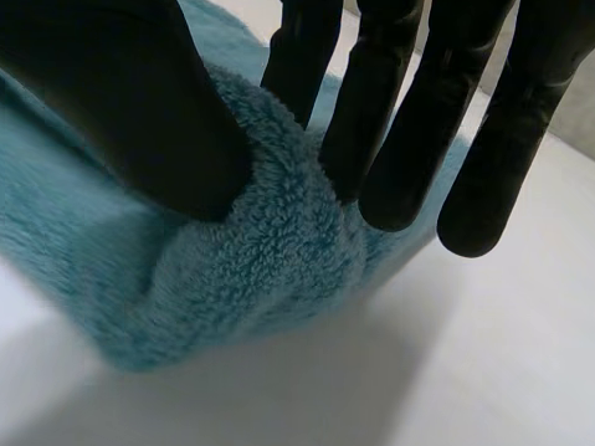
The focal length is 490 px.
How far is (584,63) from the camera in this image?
1.883ft

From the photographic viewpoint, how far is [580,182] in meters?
0.519

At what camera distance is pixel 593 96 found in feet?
1.899

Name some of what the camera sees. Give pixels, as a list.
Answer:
- towel [249, 259]

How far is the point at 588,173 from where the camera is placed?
21.25 inches

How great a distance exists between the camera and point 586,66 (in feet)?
1.877
